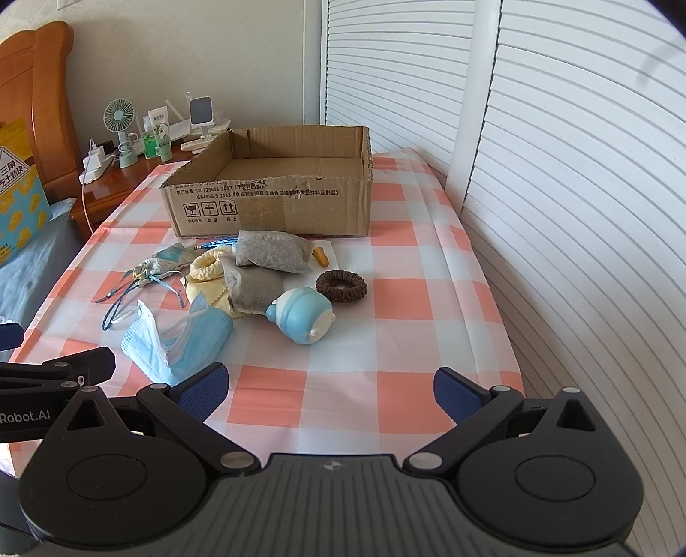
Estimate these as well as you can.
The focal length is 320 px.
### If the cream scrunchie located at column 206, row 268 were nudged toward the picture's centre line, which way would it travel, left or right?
right

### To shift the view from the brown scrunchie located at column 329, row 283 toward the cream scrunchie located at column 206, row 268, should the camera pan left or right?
left

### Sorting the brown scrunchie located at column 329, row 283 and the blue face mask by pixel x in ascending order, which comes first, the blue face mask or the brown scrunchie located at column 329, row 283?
the blue face mask

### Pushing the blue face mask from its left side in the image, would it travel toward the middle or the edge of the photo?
the middle

